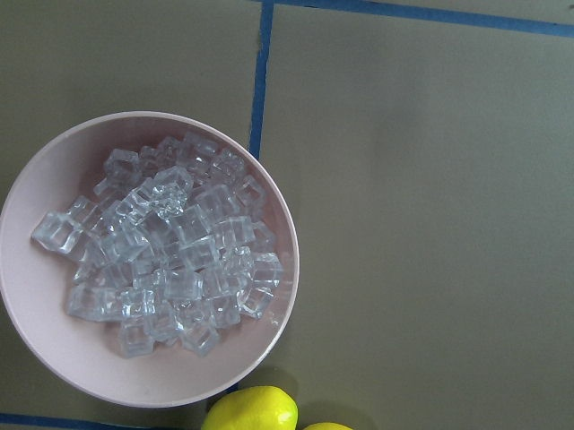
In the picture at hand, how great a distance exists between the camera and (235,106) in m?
0.36

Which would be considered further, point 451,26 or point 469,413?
point 469,413

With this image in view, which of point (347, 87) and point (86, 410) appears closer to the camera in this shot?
point (347, 87)

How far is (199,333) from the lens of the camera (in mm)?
331

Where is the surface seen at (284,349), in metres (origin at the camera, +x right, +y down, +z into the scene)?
(-0.003, 0.126, 0.383)

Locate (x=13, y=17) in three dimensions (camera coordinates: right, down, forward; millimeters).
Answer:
(-232, -166, 349)

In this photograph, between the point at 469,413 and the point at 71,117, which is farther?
the point at 469,413

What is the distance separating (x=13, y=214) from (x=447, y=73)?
35.4 centimetres

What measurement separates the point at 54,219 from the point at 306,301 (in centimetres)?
21.7

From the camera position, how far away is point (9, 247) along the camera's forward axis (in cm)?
28.0

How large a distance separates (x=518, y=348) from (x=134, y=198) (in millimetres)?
365

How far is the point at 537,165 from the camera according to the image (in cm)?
36.9

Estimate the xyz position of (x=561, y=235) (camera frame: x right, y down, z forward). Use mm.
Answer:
(249, 20, 376)

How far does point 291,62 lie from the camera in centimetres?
35.6

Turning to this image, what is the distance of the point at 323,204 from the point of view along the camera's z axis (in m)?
0.37

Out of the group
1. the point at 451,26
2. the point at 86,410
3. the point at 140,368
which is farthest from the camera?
the point at 86,410

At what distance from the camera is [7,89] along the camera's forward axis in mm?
355

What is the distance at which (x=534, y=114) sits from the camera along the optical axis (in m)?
0.36

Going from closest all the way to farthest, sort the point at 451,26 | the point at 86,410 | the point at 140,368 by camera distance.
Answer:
the point at 140,368, the point at 451,26, the point at 86,410

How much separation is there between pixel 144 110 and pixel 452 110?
268 mm

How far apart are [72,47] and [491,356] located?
0.47m

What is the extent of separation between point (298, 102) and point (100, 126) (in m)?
0.16

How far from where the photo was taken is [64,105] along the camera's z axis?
0.36 meters
